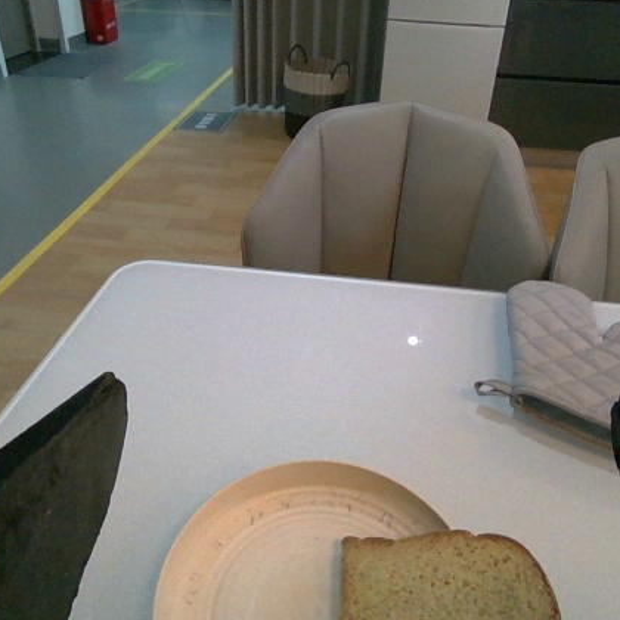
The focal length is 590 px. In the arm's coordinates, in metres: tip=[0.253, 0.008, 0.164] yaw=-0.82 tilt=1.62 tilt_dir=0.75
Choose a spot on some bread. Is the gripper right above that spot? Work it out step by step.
Bread: at (439, 574)
Spot straight below the gripper: below the picture
Offset right in the picture: about 0.089 m
Offset up in the picture: about 0.181 m
Picture right, in the arm's axes = (cos(yaw), sin(yaw)) = (cos(-0.82), sin(-0.82)) = (0.682, -0.731)
Picture up, in the arm's axes = (-sin(yaw), cos(yaw)) = (0.731, 0.682)
Move = offset right * picture right + offset up * picture up = 0.089 * (0.682, -0.731) + 0.181 * (0.731, 0.682) = (0.193, 0.058) m
New position = tip + move = (0.253, 0.008) + (0.193, 0.058) = (0.446, 0.066) m
Length of the move = sqrt(0.193^2 + 0.058^2) = 0.202 m
Lined up (within 0.02 m)? 0.202 >= 0.02, so no
